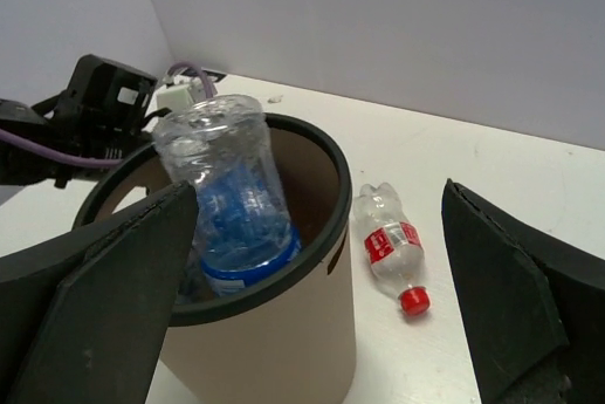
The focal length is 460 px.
Measured from the fingertips, the bottle at 390,238 is 380 mm away.
With the gripper as reference, the red cap at 413,300 sits to the right.
The depth of the red cap at 413,300 is 481 mm.
